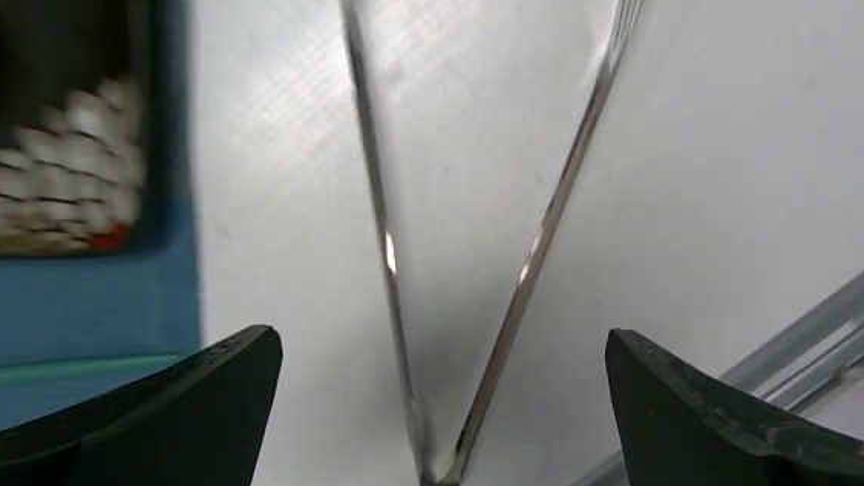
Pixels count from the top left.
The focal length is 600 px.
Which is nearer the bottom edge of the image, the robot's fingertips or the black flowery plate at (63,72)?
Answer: The robot's fingertips are nearer the bottom of the image than the black flowery plate at (63,72).
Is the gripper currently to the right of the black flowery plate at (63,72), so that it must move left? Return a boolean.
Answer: true
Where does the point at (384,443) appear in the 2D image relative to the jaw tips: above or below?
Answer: The point at (384,443) appears below the jaw tips in the 2D image.
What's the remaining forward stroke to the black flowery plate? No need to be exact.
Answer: Moving straight along its axis, the tool tip reaches the level of the black flowery plate after 133 mm.
